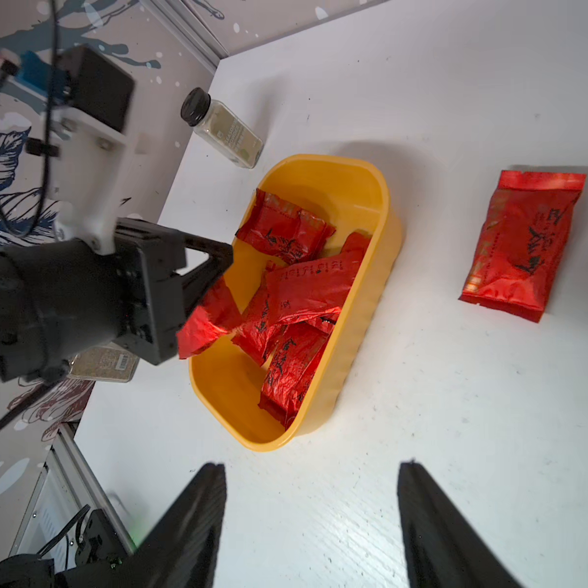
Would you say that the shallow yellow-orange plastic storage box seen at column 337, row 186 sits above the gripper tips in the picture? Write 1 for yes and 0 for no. 1.
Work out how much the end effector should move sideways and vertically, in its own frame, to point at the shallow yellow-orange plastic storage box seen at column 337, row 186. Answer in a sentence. You'd move 28 mm right and 27 mm up.
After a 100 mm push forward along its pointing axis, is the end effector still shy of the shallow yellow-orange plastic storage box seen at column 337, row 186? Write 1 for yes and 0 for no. 1
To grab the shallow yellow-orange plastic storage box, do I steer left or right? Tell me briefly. Hmm, right.
